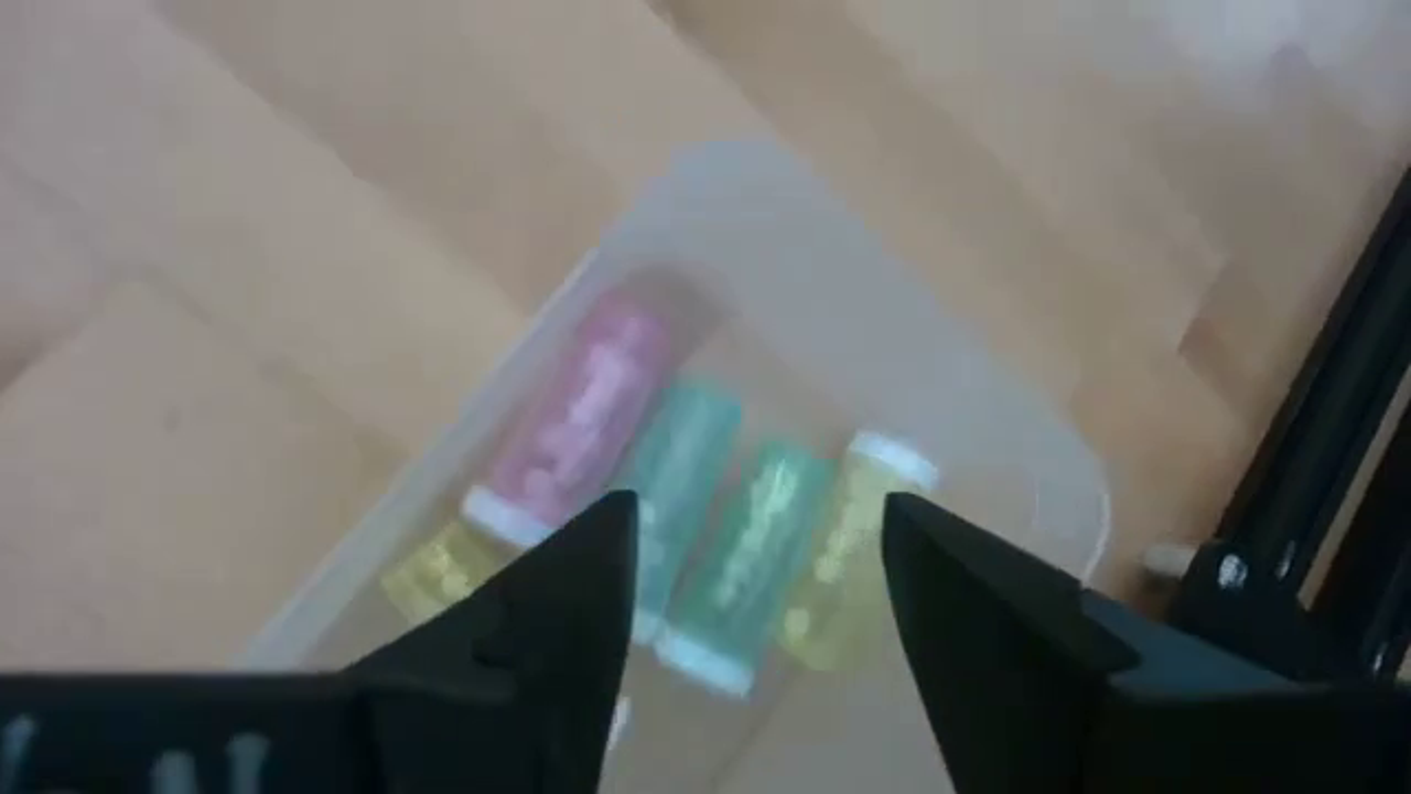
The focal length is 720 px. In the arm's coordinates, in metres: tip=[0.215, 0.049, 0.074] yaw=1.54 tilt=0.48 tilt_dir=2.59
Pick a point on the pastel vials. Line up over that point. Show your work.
Pastel vials: pixel (688, 512)
Where the gripper would land: (664, 483)
Gap right in the image: about 0.006 m
Gap up in the image: about -0.008 m
Image right, in the arm's axes = (cos(yaw), sin(yaw)) = (cos(1.54), sin(1.54)) = (0.031, 1.000)
Image up, in the arm's axes = (-sin(yaw), cos(yaw)) = (-1.000, 0.031)
Move = gap right * image right + gap up * image up = 0.006 * (0.031, 1.000) + (-0.008) * (-1.000, 0.031) = (0.008, 0.006) m
Goal = tip + move = (0.215, 0.049) + (0.008, 0.006) = (0.223, 0.055) m
Length of the move = sqrt(0.008^2 + 0.006^2) = 0.010 m
Lined up already (within 0.02 m)? 0.010 < 0.02, so yes
